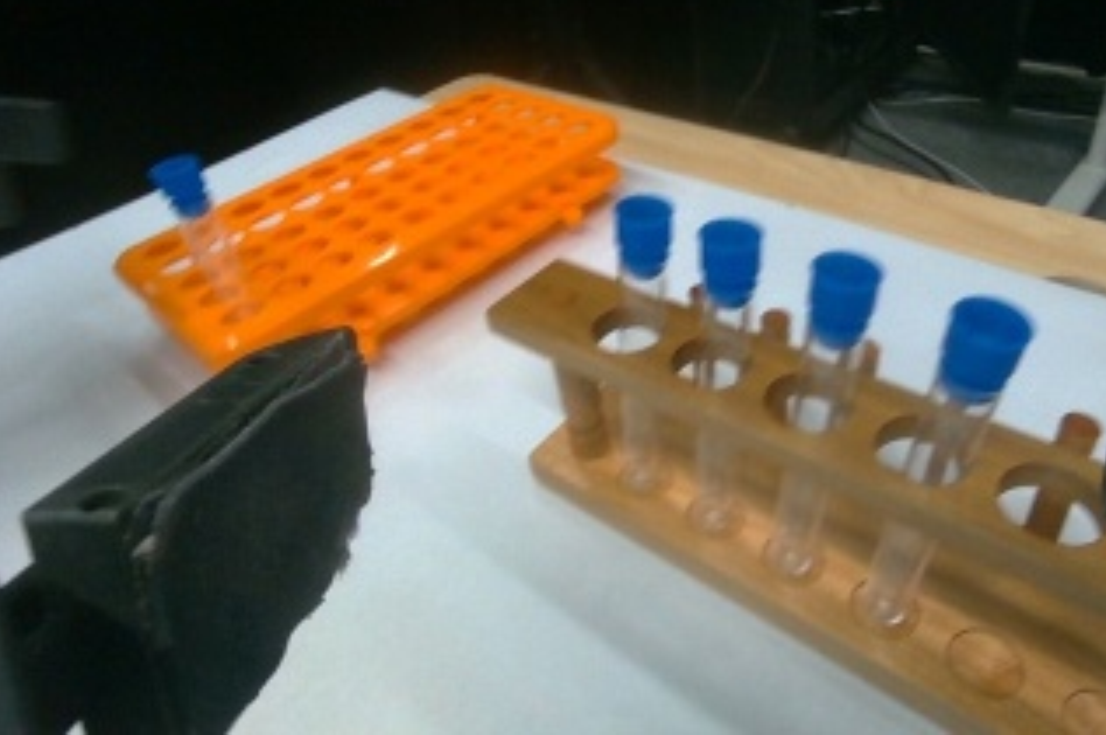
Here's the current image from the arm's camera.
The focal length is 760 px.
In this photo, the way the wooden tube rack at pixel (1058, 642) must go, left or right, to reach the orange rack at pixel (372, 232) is left.
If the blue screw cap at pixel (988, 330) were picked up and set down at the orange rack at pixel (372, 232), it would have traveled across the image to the left.
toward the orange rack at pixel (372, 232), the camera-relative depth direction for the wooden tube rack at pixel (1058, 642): farther
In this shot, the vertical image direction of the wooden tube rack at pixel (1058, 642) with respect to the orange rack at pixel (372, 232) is down.
